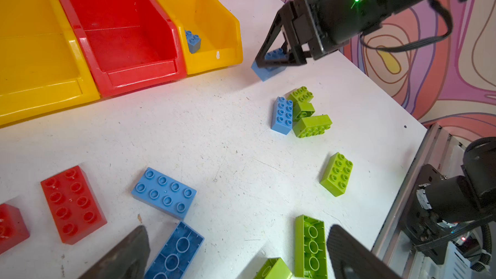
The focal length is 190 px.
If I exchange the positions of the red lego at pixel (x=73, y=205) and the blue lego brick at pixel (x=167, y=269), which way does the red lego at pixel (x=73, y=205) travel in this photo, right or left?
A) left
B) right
B)
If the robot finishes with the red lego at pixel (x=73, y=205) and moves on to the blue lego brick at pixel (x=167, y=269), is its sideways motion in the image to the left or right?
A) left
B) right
B)
